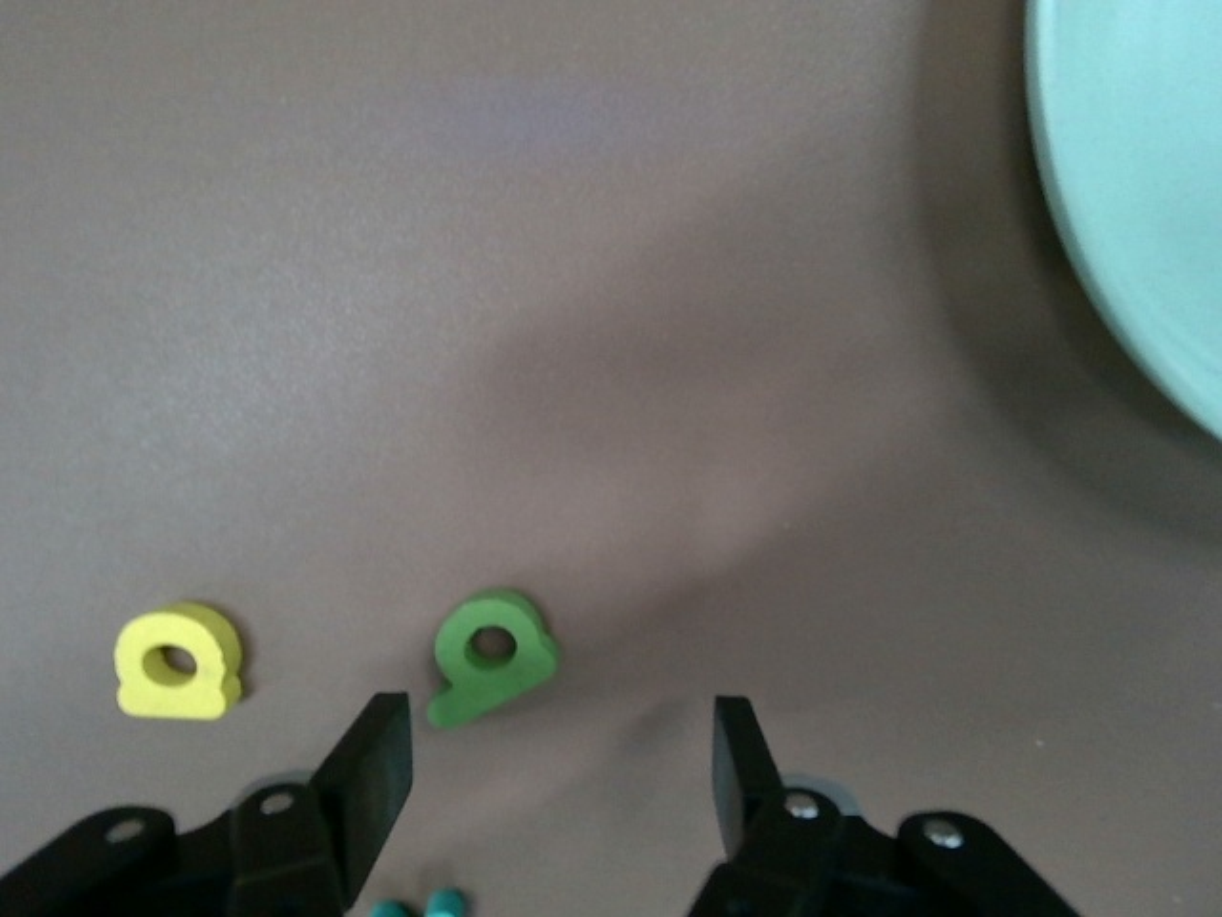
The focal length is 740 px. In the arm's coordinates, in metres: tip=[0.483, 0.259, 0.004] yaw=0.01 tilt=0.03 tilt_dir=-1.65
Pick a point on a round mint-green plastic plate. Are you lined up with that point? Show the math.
Round mint-green plastic plate: at (1121, 71)
Where the gripper would land: (570, 703)
Gap right in the picture ~ 0.114 m
Gap up in the picture ~ 0.138 m
Picture right, in the arm's axes = (cos(yaw), sin(yaw)) = (cos(0.01), sin(0.01)) = (1.000, 0.010)
Picture up, in the arm's axes = (-sin(yaw), cos(yaw)) = (-0.010, 1.000)
Move = gap right * picture right + gap up * picture up = 0.114 * (1.000, 0.010) + 0.138 * (-0.010, 1.000) = (0.113, 0.139) m
Goal = tip + move = (0.483, 0.259) + (0.113, 0.139) = (0.596, 0.398) m
Distance to move = sqrt(0.113**2 + 0.139**2) = 0.179 m
Lined up (within 0.02 m)? 0.179 >= 0.02, so no
